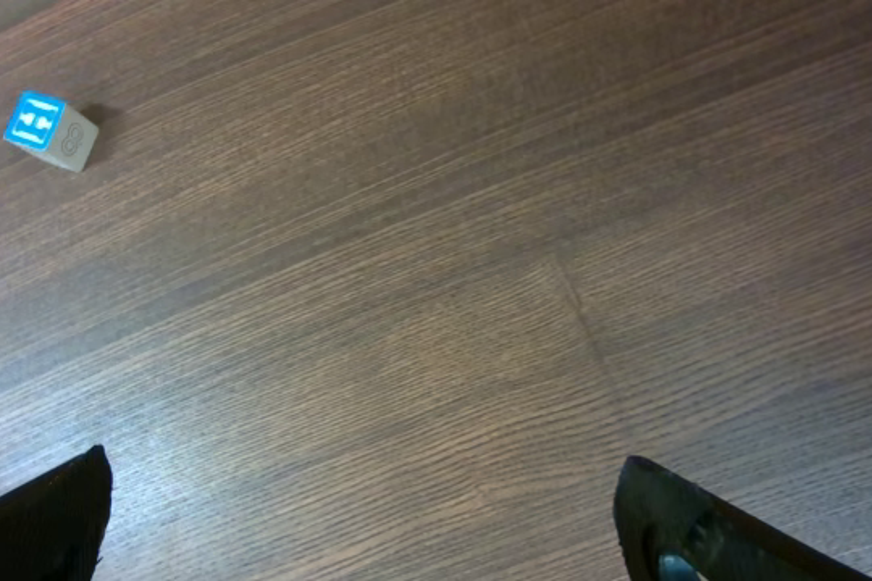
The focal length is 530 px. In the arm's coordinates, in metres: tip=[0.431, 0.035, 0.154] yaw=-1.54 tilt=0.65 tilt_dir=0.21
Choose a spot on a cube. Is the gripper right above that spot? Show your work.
Cube: pixel (50, 131)
Spot straight below the gripper: (409, 432)
Error right in the image ≈ -0.192 m
Error up in the image ≈ 0.158 m
Image right, in the arm's axes = (cos(yaw), sin(yaw)) = (cos(-1.54), sin(-1.54)) = (0.031, -1.000)
Image up, in the arm's axes = (-sin(yaw), cos(yaw)) = (1.000, 0.031)
Move = error right · image right + error up · image up = -0.192 · (0.031, -1.000) + 0.158 · (1.000, 0.031) = (0.152, 0.197) m
New position = tip + move = (0.431, 0.035) + (0.152, 0.197) = (0.583, 0.232) m
Distance to move = √(0.152² + 0.197²) = 0.249 m
Lined up (within 0.02 m)? 0.249 ≥ 0.02, so no
